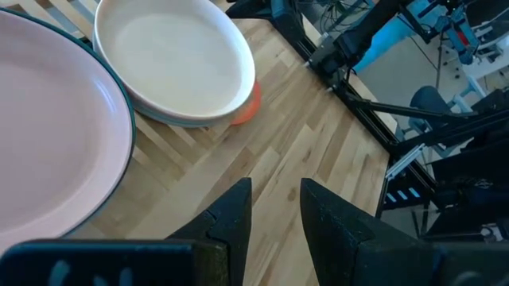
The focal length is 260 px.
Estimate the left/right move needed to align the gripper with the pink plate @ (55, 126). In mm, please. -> 185 to the left
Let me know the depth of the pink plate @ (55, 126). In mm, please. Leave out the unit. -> 221
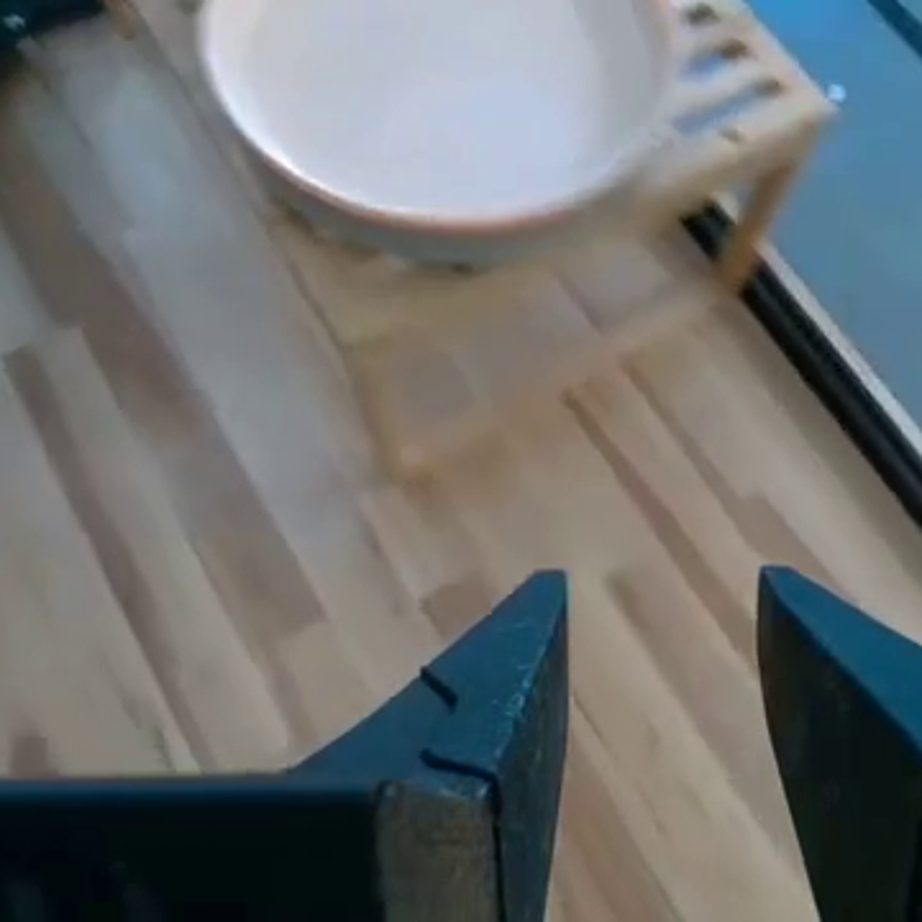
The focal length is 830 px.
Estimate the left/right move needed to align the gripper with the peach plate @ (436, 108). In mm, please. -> 73 to the left
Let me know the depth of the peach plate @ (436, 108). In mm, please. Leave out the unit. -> 336
